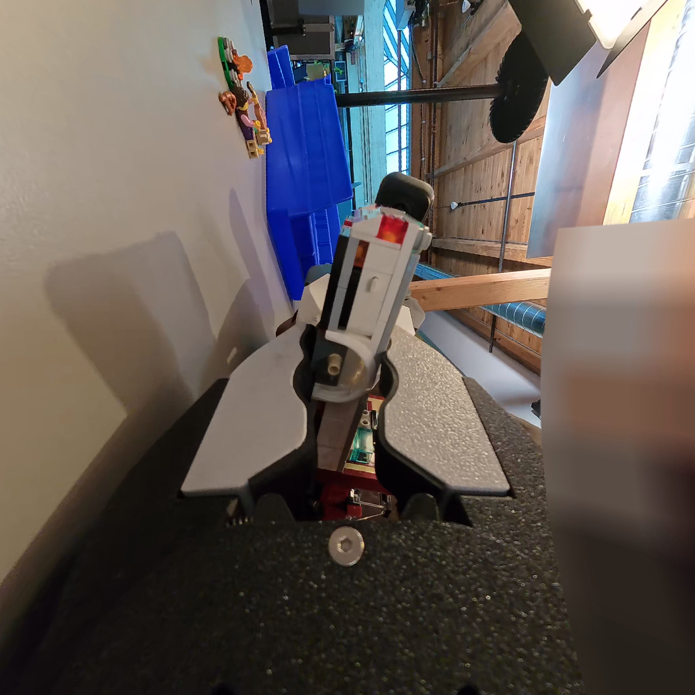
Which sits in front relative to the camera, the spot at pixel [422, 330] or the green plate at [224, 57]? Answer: green plate at [224, 57]
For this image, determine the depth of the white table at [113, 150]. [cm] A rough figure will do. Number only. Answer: 9
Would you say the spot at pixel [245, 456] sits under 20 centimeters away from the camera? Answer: yes
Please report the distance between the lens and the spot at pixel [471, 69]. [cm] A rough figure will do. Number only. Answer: 433
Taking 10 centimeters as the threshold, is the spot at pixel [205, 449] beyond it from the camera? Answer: no
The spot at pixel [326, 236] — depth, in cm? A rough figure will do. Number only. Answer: 58
